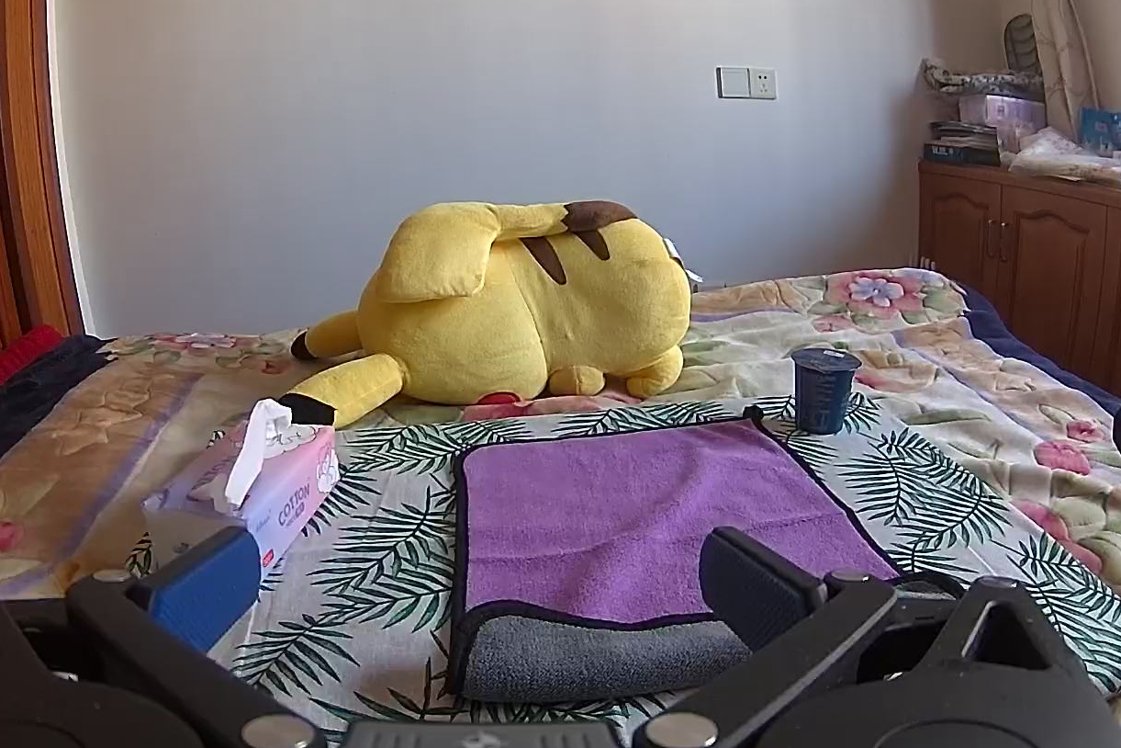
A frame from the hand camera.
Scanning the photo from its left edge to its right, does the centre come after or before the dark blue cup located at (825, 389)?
before
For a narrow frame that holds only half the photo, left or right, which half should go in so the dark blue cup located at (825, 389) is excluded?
left
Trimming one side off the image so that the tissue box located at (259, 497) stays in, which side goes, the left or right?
right
